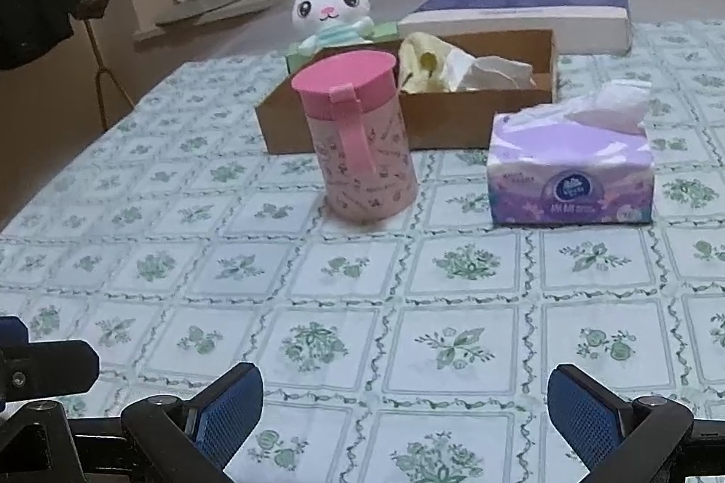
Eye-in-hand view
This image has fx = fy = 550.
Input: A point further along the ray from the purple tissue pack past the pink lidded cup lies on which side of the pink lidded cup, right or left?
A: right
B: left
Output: B
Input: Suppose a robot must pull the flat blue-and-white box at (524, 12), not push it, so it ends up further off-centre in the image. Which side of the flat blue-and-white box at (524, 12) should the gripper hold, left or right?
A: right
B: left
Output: A
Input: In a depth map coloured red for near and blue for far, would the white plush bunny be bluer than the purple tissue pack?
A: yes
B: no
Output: A
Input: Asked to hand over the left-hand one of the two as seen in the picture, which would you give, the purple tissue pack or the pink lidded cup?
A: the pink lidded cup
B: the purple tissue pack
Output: A
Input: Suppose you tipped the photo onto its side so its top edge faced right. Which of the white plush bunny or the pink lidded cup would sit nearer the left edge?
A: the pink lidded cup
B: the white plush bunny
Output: A
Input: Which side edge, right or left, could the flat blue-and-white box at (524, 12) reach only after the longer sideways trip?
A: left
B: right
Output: A
